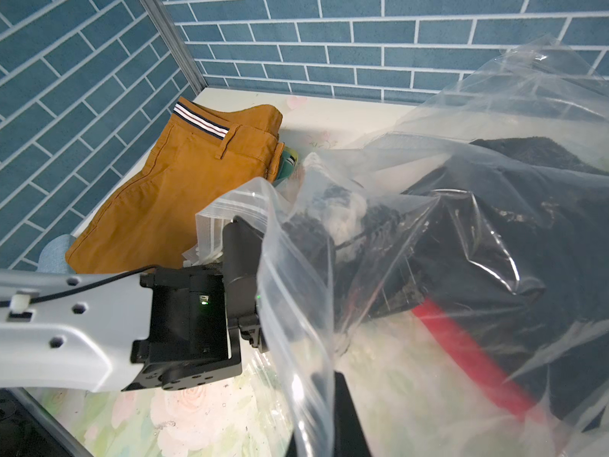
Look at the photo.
I want to know how far the spot at pixel (x=144, y=243) is from the camera.
Answer: 347mm
The spot at pixel (x=104, y=210) or the spot at pixel (x=190, y=78): which one is nearer the camera?
Answer: The spot at pixel (x=104, y=210)
Compute the norm of the vector from the spot at pixel (x=106, y=323) to the spot at pixel (x=140, y=342).
Answer: 22mm
Quick check: how far is the spot at pixel (x=93, y=400) from the spot at pixel (x=34, y=332)?
Answer: 332mm
The spot at pixel (x=34, y=332) closer than the spot at pixel (x=93, y=400)? (Y/N)
Answer: Y
how far the spot at pixel (x=144, y=243) from the spot at pixel (x=104, y=210)
Answer: 108mm
distance camera the spot at pixel (x=140, y=342)
Answer: 164mm
